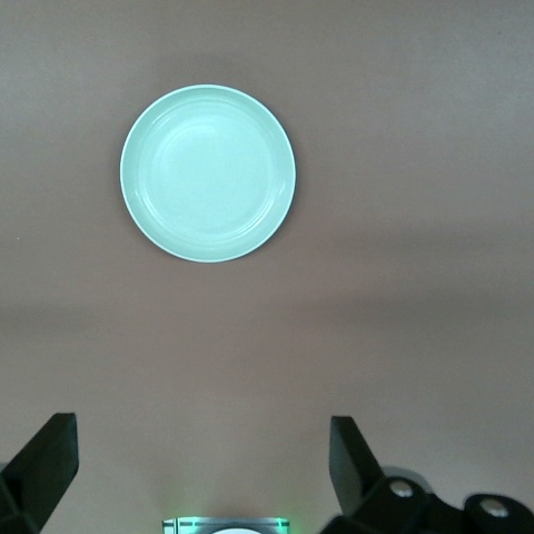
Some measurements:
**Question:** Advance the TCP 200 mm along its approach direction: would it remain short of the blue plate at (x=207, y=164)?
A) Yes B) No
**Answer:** A

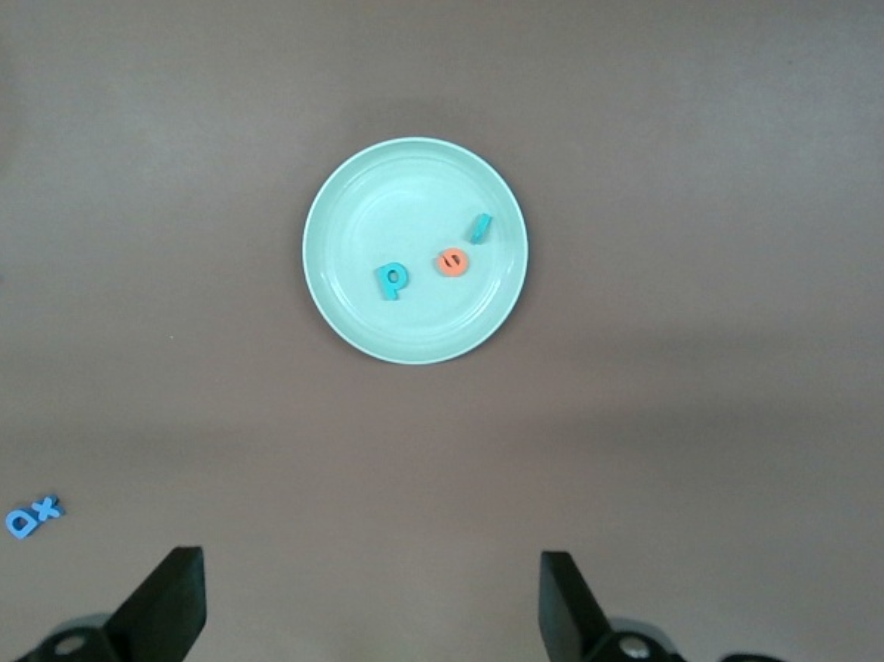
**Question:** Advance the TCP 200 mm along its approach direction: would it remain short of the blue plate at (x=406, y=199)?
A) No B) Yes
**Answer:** B

